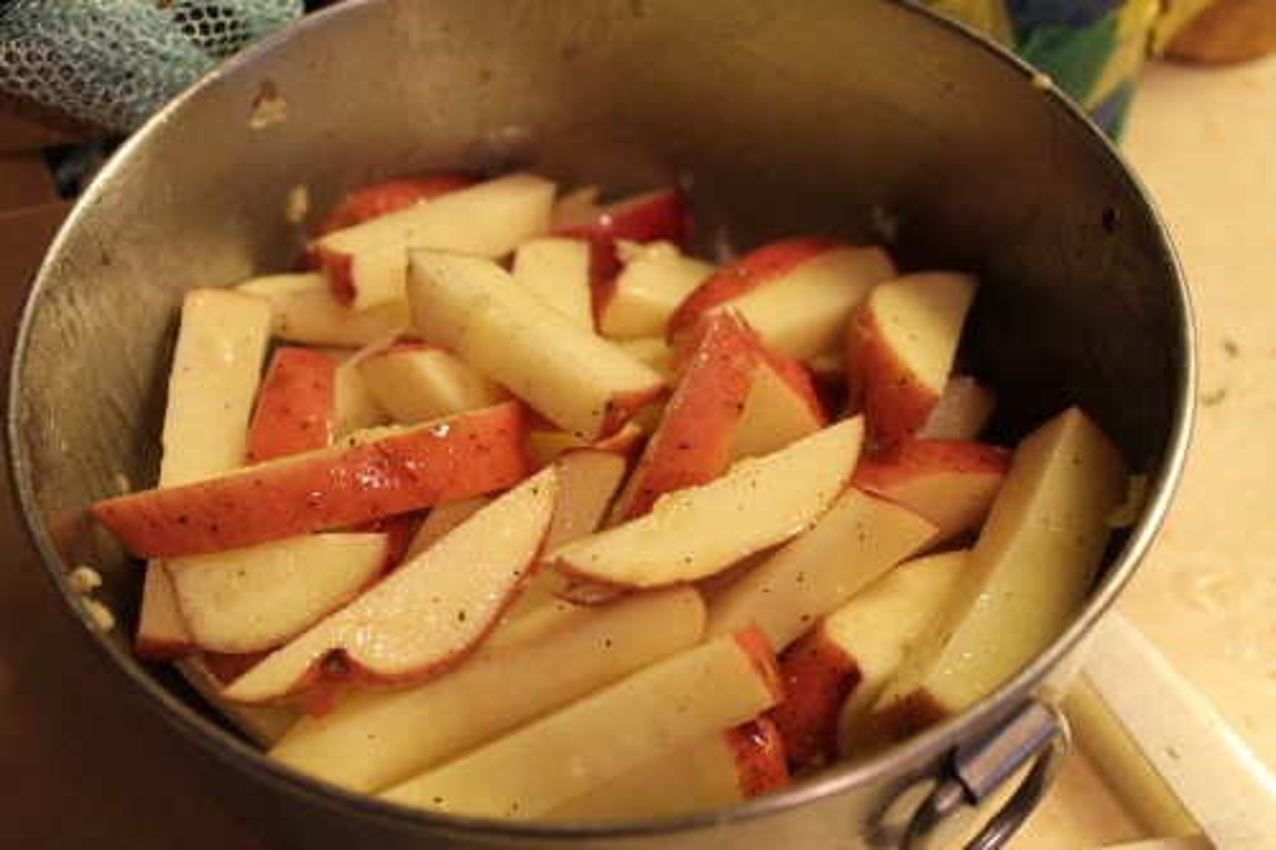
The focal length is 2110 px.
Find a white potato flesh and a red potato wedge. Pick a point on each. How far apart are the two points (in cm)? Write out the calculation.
White potato flesh: pixel (486, 695), depth: about 37.8 cm
Red potato wedge: pixel (325, 486), depth: about 39.2 cm
Offset across the image: about 4.8 cm
Depth offset = 39.2 - 37.8 = 1.4 cm
Distance = sqrt(offset across the image^2 + depth offset^2) = sqrt(4.8^2 + 1.4^2) = 5.0 cm
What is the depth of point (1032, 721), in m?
0.340
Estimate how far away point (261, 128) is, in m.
0.452
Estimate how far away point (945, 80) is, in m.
0.448
